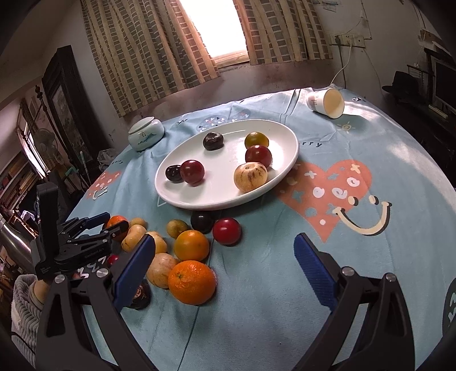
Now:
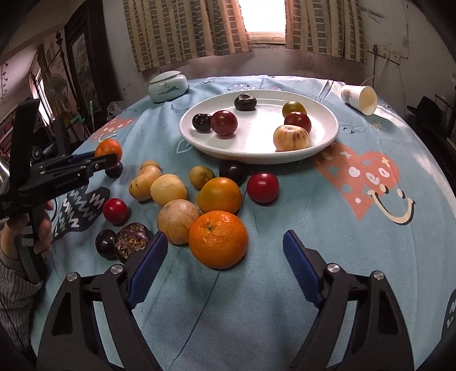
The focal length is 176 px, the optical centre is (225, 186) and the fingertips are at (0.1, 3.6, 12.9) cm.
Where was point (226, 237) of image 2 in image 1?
[191, 283]
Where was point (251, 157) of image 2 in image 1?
[214, 206]
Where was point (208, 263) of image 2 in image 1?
[185, 302]
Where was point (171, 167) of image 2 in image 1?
[154, 222]
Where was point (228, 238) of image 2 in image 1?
[193, 283]
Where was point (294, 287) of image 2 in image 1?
[260, 314]
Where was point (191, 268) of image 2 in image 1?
[178, 306]
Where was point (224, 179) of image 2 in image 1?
[191, 232]
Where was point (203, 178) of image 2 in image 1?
[177, 231]
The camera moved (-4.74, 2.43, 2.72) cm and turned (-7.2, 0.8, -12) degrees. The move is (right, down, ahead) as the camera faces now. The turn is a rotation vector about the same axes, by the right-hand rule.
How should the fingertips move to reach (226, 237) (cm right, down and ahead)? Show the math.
Match in image 1: (191, 283)
Lens distortion: too large to triangulate
Estimated depth ~ 11.8 cm
Right of the camera = (x - centre x) * depth / focal length = (226 - 225) * 11.8 / 176 = 0.1 cm
Down from the camera = (y - centre y) * depth / focal length = (237 - 186) * 11.8 / 176 = 3.4 cm
From the fingertips = (right, down, depth) - fingertips = (0.1, 3.4, 11.8) - (0.1, 3.6, 12.9) = (0.0, -0.2, -1.1) cm
Is that point where the fingertips would close? yes
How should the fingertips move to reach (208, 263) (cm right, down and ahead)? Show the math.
Match in image 1: (185, 302)
Lens distortion: too large to triangulate
Estimated depth ~ 12.1 cm
Right of the camera ~ -1.3 cm
Down from the camera ~ 5.7 cm
From the fingertips = (right, down, depth) - fingertips = (-1.3, 5.7, 12.1) - (0.1, 3.6, 12.9) = (-1.4, 2.1, -0.8) cm
Is that point where the fingertips would close? no
